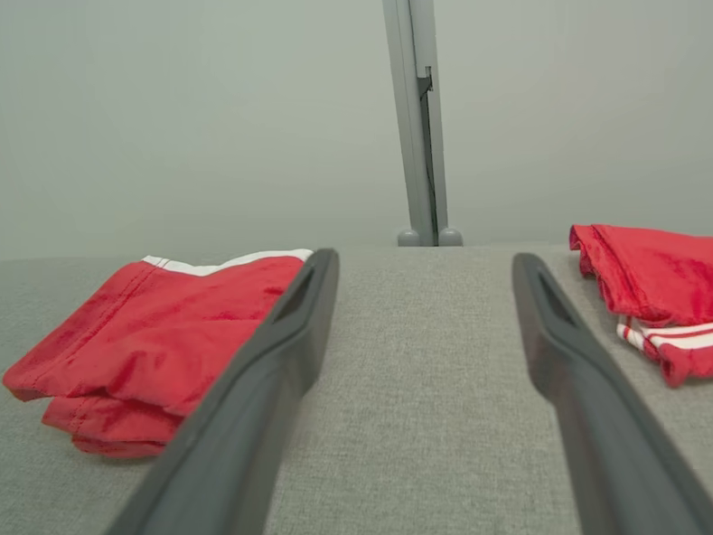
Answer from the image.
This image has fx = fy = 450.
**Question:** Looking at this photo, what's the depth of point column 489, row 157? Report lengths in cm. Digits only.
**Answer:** 65.2

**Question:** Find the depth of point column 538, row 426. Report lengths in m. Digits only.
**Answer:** 0.231

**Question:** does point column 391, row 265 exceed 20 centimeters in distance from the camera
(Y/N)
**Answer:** Y

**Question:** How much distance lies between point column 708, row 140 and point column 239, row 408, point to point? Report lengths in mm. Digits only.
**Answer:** 722

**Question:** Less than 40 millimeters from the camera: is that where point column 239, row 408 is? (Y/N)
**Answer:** N

